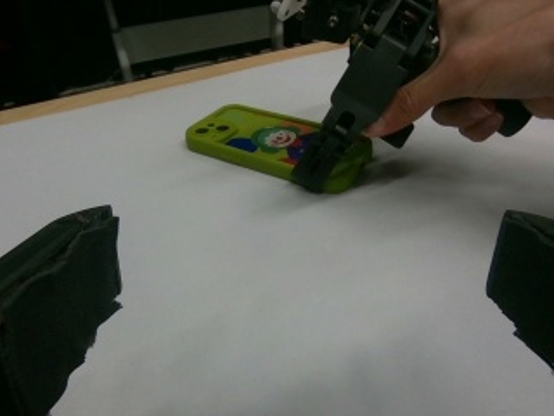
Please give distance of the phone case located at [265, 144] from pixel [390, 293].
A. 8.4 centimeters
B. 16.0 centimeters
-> B
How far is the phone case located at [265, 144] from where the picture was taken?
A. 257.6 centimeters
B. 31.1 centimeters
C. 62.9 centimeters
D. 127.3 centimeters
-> B
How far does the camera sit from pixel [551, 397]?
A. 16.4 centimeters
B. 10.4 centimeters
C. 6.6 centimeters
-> A
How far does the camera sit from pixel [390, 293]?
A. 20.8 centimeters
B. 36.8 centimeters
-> A
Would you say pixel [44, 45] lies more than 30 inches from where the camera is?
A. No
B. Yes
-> B
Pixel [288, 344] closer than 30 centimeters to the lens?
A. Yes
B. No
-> A
